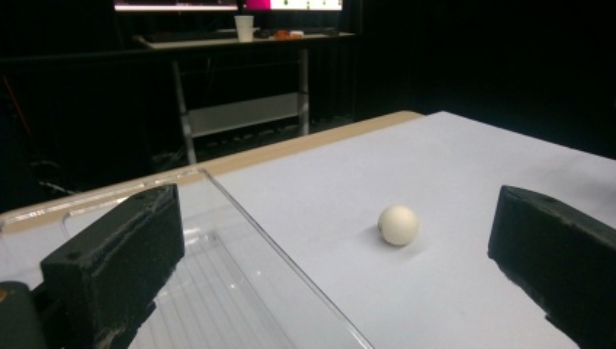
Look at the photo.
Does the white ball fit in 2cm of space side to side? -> no
